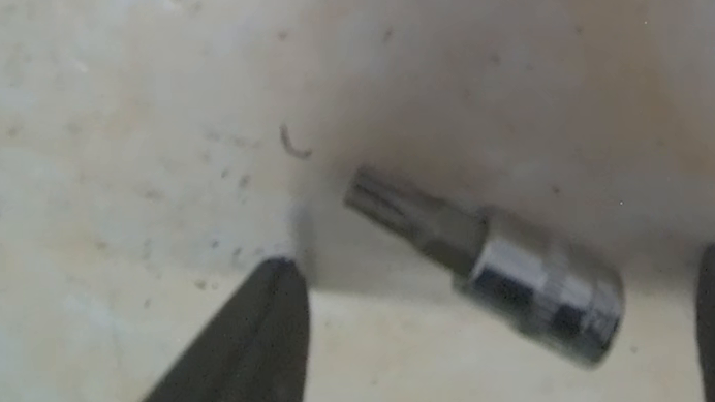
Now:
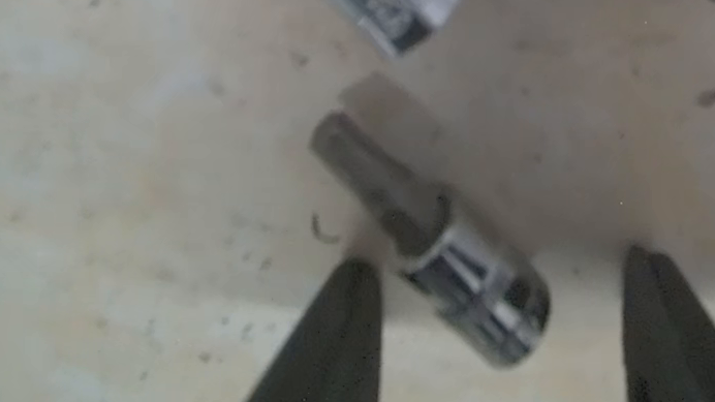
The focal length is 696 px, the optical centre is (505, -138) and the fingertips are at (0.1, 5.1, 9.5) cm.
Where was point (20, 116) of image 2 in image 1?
[2, 27]
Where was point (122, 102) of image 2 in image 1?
[90, 10]
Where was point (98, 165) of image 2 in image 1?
[77, 77]
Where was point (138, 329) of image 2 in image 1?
[136, 251]
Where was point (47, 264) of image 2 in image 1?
[45, 181]
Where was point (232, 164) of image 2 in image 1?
[199, 73]
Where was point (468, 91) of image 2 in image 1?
out of view
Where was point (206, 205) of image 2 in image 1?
[180, 117]
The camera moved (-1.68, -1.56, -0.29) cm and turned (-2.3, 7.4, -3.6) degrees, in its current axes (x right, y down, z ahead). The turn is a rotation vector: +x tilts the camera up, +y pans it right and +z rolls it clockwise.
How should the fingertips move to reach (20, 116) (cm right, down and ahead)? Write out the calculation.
Match in image 1: (2, 27)
Lens distortion: small
Corrected for the turn = (2, 27) rotated by (2.3, -7.4, 3.6) degrees = (-155, -23)
Parallax in x = -155 - 20 = -175 px
Pixels from centre = -155 - 505 = -660 px
Depth = (focal length × move right - pixels from centre × move ahead) / parallax = (696 × (-1.68) - (-660) × (-0.29)) / (-175) = (-1169.28 - 191.4) / (-175) = -1360.68 / (-175) = 7.8 cm
Right of the camera ≈ -5.4 cm
Down from the camera ≈ 2.6 cm
Offset = (right, down, depth) - fingertips = (-5.4, 2.6, 7.8) - (0.1, 5.1, 9.5) = (-5.5, -2.5, -1.7) cm
Between the fingers? no
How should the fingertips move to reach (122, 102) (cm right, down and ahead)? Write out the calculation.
Match in image 1: (90, 10)
Lens distortion: small
Corrected for the turn = (90, 10) rotated by (2.3, -7.4, 3.6) degrees = (-48, -38)
Parallax in x = -48 - 122 = -170 px
Pixels from centre = -48 - 505 = -553 px
Depth = (focal length × move right - pixels from centre × move ahead) / parallax = (696 × (-1.68) - (-553) × (-0.29)) / (-170) = (-1169.28 - 160.37) / (-170) = -1329.65 / (-170) = 7.8 cm
Right of the camera ≈ -4.3 cm
Down from the camera ≈ 2.5 cm
Offset = (right, down, depth) - fingertips = (-4.3, 2.5, 7.8) - (0.1, 5.1, 9.5) = (-4.4, -2.6, -1.7) cm
Between the fingers? no
